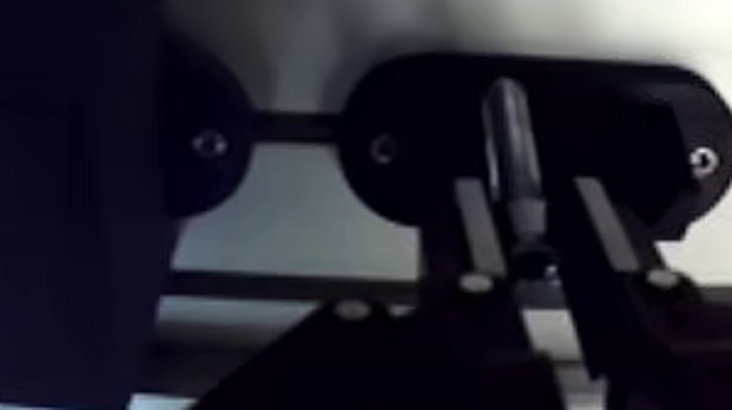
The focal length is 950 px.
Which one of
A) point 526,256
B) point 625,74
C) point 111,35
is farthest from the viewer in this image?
point 625,74

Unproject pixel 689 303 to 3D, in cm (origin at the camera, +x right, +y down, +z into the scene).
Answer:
(4.7, 1.5, 13.3)

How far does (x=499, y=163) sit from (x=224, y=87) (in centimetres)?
7.6

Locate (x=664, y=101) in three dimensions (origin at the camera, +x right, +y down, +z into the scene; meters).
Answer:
(0.074, -0.025, 0.224)

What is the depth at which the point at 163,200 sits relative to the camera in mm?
232

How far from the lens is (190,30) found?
0.227m

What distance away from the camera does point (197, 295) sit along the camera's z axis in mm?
269

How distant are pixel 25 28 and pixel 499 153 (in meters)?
0.105

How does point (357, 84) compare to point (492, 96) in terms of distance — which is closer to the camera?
point (492, 96)

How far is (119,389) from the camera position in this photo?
7.67 inches

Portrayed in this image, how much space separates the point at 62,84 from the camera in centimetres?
17.0

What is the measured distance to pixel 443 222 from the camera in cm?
17.0

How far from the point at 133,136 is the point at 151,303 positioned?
1.71 inches

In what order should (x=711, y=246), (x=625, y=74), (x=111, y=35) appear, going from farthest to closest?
1. (x=711, y=246)
2. (x=625, y=74)
3. (x=111, y=35)

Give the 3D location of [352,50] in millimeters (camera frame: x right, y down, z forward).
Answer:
(-3, -38, 230)

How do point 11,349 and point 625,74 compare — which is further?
point 625,74

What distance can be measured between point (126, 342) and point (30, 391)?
0.025 m

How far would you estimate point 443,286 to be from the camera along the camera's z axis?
0.141 m

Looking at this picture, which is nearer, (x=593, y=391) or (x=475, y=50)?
(x=475, y=50)

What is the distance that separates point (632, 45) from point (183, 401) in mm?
163

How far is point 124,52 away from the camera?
0.189 m

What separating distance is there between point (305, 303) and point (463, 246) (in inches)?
4.70

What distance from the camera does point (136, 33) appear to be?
0.199 meters
